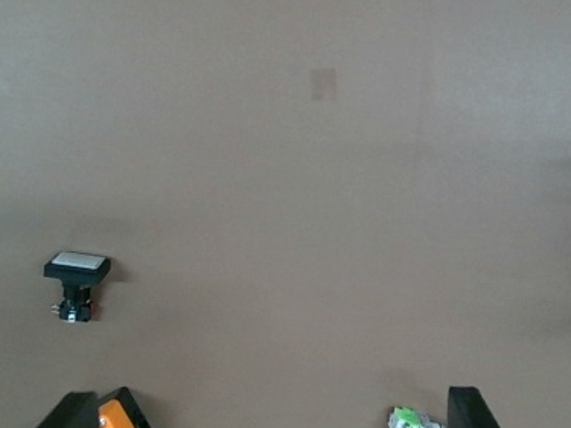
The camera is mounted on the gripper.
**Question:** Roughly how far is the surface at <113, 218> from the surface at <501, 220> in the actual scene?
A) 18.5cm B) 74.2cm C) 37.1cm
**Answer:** C)

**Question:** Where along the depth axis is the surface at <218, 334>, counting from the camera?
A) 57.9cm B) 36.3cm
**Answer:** A)

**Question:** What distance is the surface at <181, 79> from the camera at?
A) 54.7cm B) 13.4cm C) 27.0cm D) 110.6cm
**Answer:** A)

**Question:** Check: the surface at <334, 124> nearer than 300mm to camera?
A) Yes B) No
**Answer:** B)

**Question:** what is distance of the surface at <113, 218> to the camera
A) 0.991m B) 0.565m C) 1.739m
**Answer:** B)

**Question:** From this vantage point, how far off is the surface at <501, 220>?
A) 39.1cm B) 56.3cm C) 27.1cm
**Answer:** B)

